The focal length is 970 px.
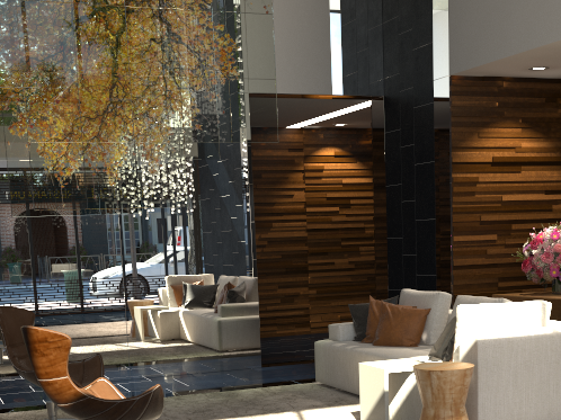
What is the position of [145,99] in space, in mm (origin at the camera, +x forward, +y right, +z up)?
(8978, -1175, 930)

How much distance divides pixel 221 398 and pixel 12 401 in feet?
6.29

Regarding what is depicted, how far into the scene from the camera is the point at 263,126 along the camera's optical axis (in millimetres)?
9352

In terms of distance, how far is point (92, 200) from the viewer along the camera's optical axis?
345 inches

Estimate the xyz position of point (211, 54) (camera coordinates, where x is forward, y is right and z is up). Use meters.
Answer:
(9.21, -0.61, 1.35)

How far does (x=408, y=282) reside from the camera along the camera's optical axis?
10353 millimetres

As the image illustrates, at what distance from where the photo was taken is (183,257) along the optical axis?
32.7 ft

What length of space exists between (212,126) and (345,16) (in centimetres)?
235

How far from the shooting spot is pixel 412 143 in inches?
403

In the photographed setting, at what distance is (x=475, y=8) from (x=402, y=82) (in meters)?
1.47

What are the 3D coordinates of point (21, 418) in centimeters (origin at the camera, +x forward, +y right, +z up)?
(770, -208, -165)

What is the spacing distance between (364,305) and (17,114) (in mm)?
3345

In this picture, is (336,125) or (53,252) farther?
(336,125)

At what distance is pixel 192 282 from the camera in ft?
32.8

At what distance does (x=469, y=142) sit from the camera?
9.60 metres

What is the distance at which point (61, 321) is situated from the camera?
952cm

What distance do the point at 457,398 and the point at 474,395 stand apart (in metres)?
0.32

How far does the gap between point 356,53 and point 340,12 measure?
16.8 inches

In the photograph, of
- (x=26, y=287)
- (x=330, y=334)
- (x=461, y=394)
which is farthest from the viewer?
(x=26, y=287)

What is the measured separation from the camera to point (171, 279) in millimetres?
9922

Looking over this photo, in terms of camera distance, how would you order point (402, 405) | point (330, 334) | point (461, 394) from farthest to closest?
point (330, 334) → point (402, 405) → point (461, 394)

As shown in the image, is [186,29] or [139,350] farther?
[139,350]

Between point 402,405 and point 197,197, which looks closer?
point 402,405
